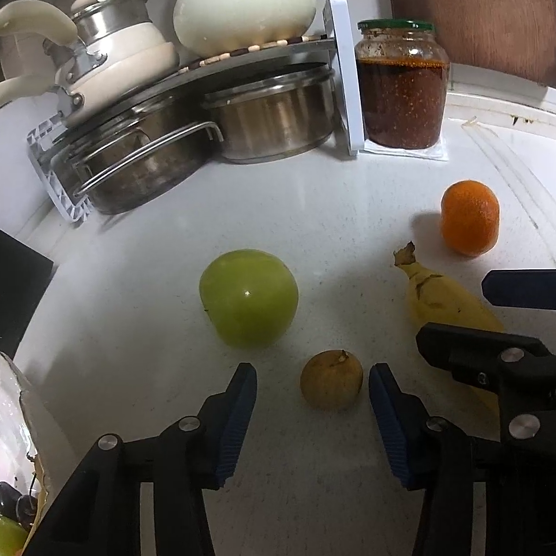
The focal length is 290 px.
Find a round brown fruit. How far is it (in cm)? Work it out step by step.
Pixel: (332, 374)
Endpoints: (300, 380), (362, 380)
Span in pixels = 362 - 300 = 62 px
Real span ≈ 2.5 cm
Distance from the camera = focal length * real span / span in pixels = 290 * 2.5 / 62 = 11.7 cm
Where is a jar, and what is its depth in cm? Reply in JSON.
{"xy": [403, 66], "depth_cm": 19.0}
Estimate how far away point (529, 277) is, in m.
0.10
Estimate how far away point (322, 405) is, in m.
0.11
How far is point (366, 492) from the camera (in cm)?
9.6
